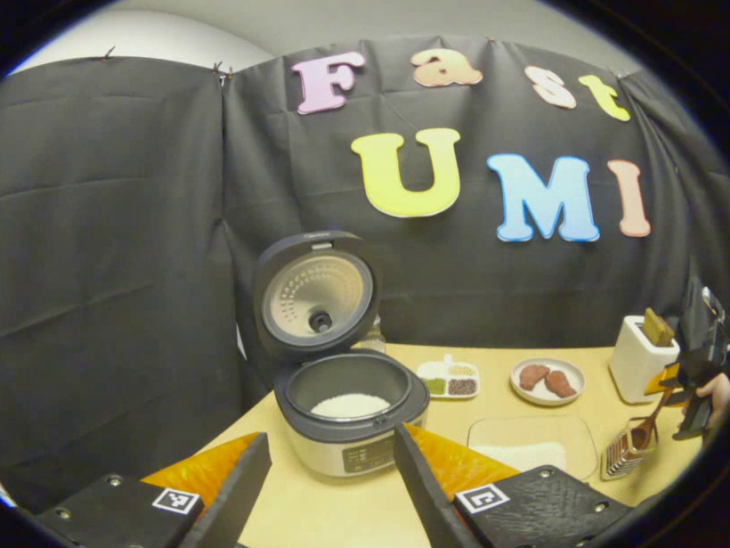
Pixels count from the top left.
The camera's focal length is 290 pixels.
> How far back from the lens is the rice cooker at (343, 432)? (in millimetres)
It's roughly 331 mm from the lens.
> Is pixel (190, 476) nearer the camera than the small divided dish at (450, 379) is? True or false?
True
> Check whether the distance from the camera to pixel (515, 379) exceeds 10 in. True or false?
True
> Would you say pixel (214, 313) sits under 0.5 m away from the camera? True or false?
False
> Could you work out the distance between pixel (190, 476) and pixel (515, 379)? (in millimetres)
I get 748 mm.
